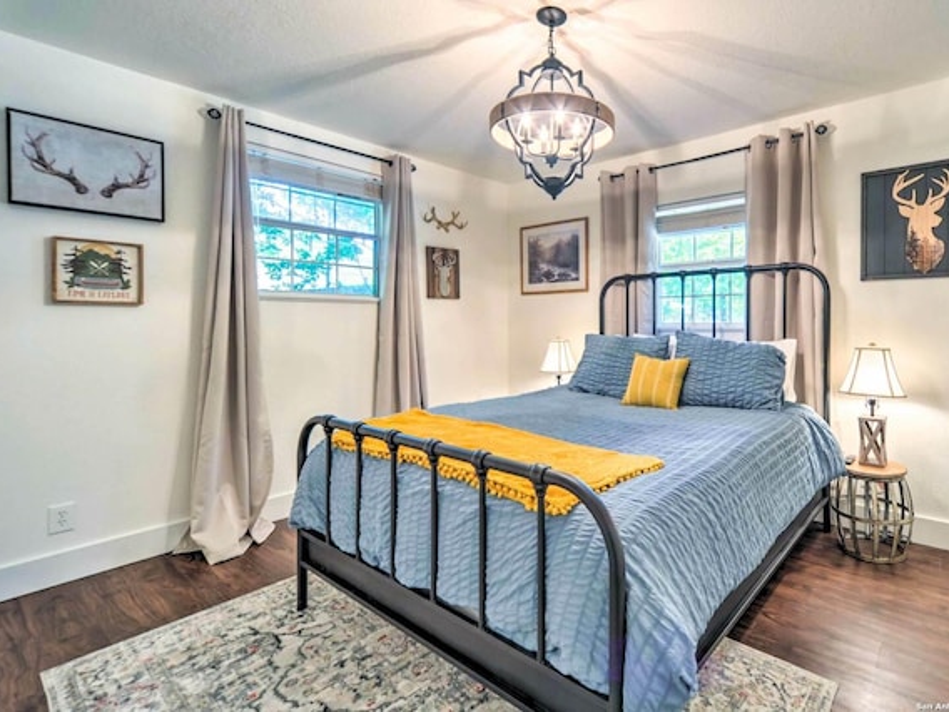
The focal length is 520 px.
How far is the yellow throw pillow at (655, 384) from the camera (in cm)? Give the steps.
Opposite edges: (628, 379), (682, 384)
Actual span ≈ 29.0 cm
Span in the image = √((682 − 628)² + (384 − 379)²) = 54 px
Depth = focal length × actual span ÷ span in the image = 520 × 29.0 ÷ 54 = 279.3 cm
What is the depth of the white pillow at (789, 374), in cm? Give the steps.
Opposite edges: (787, 338), (787, 401)
Actual span ≈ 34.5 cm
Span in the image = 401 − 338 = 63 px
Depth = focal length × actual span ÷ span in the image = 520 × 34.5 ÷ 63 = 284.8 cm
